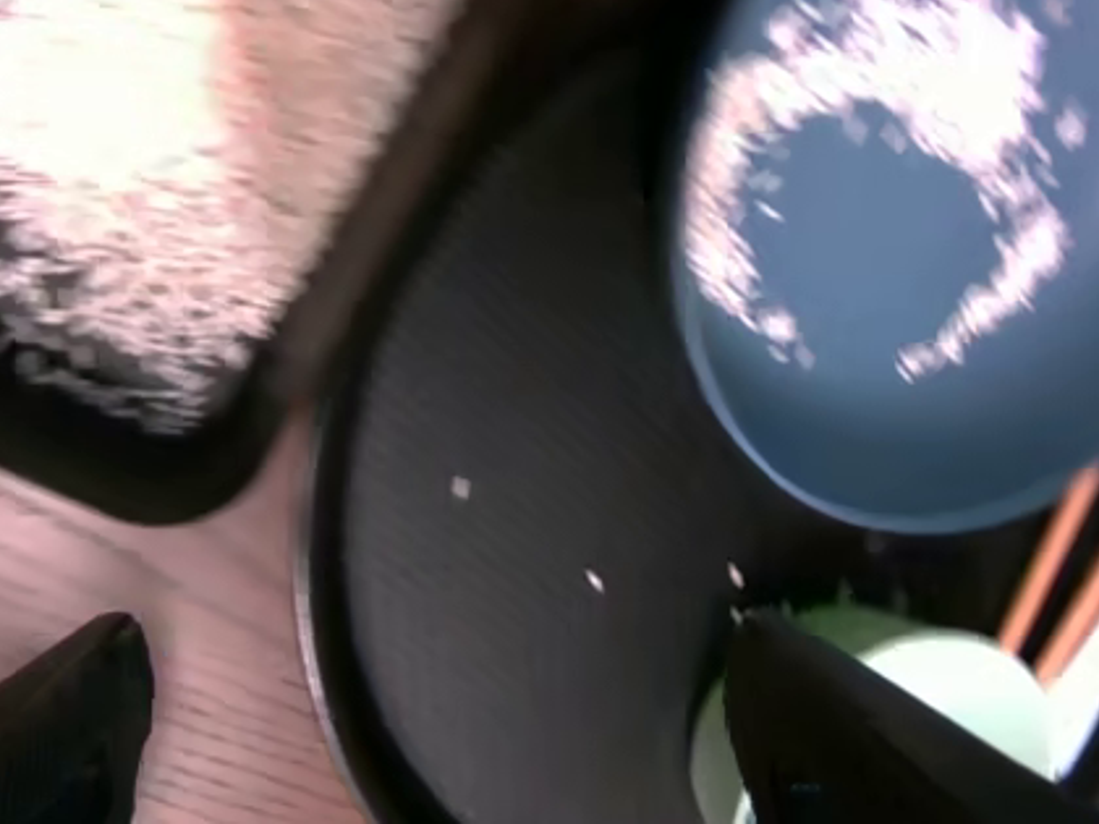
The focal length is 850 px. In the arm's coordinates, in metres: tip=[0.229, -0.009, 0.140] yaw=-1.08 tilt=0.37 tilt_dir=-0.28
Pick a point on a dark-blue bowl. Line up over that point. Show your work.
Dark-blue bowl: at (990, 64)
Where the gripper would land: (299, 384)
Gap right in the picture ~ 0.203 m
Gap up in the picture ~ 0.090 m
Picture right, in the arm's axes = (cos(yaw), sin(yaw)) = (cos(-1.08), sin(-1.08)) = (0.471, -0.882)
Picture up, in the arm's axes = (-sin(yaw), cos(yaw)) = (0.882, 0.471)
Move = gap right * picture right + gap up * picture up = 0.203 * (0.471, -0.882) + 0.090 * (0.882, 0.471) = (0.175, -0.137) m
Goal = tip + move = (0.229, -0.009) + (0.175, -0.137) = (0.404, -0.146) m
Distance to move = sqrt(0.175**2 + (-0.137)**2) = 0.222 m
Already lined up (within 0.02 m)? 0.222 >= 0.02, so no
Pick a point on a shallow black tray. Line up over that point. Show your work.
Shallow black tray: at (529, 466)
Where the gripper would land: (299, 384)
Gap right in the picture ~ 0.070 m
Gap up in the picture ~ -0.031 m
Picture right, in the arm's axes = (cos(yaw), sin(yaw)) = (cos(-1.08), sin(-1.08)) = (0.471, -0.882)
Picture up, in the arm's axes = (-sin(yaw), cos(yaw)) = (0.882, 0.471)
Move = gap right * picture right + gap up * picture up = 0.070 * (0.471, -0.882) + (-0.031) * (0.882, 0.471) = (0.006, -0.076) m
Goal = tip + move = (0.229, -0.009) + (0.006, -0.076) = (0.235, -0.085) m
Distance to move = sqrt(0.006**2 + (-0.076)**2) = 0.076 m
Already lined up (within 0.02 m)? 0.076 >= 0.02, so no
